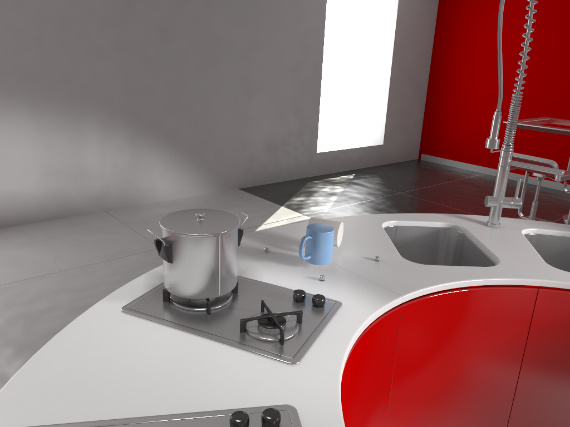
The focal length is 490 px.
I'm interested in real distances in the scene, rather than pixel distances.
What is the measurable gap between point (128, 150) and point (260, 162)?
1.57 m

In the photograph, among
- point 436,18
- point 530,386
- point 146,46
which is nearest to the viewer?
point 530,386

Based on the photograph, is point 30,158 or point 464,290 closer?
point 464,290

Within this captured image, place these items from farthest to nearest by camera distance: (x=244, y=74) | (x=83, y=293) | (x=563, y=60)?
(x=563, y=60), (x=244, y=74), (x=83, y=293)

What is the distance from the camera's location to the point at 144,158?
4.70 meters

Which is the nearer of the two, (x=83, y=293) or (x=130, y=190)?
(x=83, y=293)

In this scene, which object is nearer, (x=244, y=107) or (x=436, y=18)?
(x=244, y=107)

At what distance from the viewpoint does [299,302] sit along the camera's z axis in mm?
1222

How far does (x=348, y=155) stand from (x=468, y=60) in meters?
2.14

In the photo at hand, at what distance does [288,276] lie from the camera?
4.51 feet

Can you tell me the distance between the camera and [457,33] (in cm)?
682

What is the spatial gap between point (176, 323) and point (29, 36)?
11.8 ft

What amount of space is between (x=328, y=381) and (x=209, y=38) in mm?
4439

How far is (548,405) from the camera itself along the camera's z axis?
1540 mm

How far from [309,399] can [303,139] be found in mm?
5225

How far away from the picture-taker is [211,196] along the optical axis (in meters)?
5.19

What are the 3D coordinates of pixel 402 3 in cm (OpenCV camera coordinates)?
(153, -276, 647)

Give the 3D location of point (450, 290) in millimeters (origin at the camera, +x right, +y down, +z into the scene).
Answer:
(473, 220, 1411)

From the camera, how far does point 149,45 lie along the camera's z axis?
4.44 metres

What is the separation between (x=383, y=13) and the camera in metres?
6.61

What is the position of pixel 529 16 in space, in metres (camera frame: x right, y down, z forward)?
(0.81, -0.66, 1.64)

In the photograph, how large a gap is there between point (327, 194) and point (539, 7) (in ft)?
11.5

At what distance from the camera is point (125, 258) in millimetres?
3588
